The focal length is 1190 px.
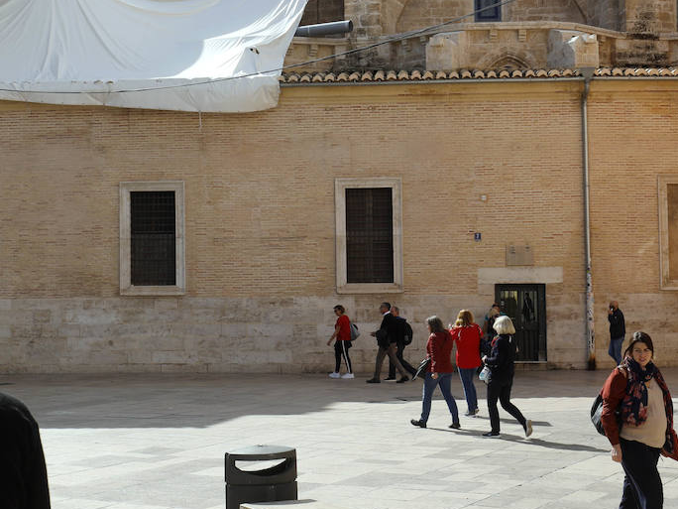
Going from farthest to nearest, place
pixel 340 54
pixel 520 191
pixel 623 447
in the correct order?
1. pixel 340 54
2. pixel 520 191
3. pixel 623 447

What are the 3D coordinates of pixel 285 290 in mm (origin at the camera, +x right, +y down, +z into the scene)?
(-938, 627, 21050)

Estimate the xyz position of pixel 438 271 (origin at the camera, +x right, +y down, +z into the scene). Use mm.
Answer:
(1744, 291, 20963)

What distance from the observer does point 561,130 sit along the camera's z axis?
20.9m

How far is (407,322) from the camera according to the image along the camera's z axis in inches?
810

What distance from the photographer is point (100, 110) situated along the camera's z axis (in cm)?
2150

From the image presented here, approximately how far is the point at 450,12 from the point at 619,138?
741 centimetres

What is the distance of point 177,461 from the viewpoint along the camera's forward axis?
36.5 feet

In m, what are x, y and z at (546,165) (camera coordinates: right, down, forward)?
(3.63, -1.56, 20.89)

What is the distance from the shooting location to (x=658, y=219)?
20942 mm

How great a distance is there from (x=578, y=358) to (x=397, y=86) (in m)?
5.67

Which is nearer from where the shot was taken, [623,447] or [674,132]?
[623,447]

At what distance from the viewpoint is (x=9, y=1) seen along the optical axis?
23.5 m

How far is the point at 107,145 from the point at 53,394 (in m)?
5.38

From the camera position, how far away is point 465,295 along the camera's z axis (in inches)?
822

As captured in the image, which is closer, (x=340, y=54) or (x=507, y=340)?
(x=507, y=340)

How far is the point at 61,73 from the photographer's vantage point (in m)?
21.8

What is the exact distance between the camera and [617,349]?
19.6 meters

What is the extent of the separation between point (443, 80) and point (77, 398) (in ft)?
27.5

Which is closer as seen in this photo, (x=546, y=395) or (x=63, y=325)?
(x=546, y=395)

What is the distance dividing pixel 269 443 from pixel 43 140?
10886 millimetres

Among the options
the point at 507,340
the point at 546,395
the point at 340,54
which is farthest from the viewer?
the point at 340,54

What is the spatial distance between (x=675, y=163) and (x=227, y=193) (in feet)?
26.0
